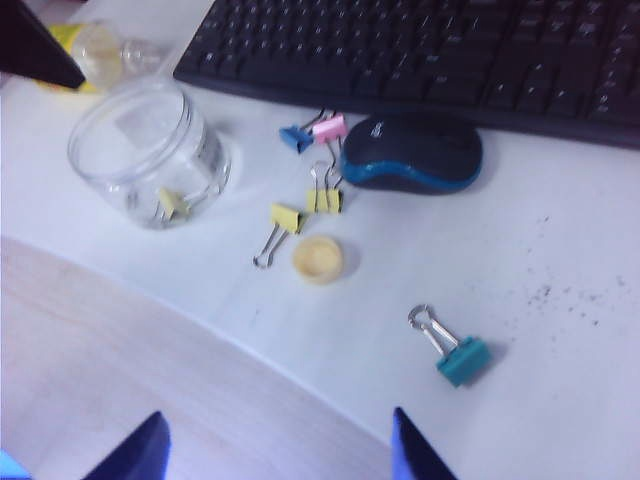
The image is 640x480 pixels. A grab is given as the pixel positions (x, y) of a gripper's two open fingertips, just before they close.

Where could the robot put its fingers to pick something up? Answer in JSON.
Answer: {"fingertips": [[285, 283], [353, 241]]}

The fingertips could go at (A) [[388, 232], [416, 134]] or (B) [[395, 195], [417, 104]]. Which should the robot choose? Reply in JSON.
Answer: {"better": "B", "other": "finger_hits_object"}

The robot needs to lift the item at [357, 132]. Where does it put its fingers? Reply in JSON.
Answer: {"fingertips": [[394, 197], [414, 103]]}

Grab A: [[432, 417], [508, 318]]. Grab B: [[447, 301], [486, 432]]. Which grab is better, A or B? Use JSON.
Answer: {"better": "A", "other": "slips"}

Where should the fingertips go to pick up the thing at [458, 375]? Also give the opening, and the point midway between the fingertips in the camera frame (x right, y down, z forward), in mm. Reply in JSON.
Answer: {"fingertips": [[418, 409], [510, 316]], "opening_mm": 72, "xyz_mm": [76, 67, 248]}

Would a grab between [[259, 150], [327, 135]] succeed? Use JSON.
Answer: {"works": false, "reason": "slips"}

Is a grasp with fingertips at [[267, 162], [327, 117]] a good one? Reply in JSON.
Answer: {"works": false, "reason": "blocked"}

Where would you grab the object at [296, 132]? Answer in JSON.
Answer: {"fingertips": [[281, 117], [310, 167]]}

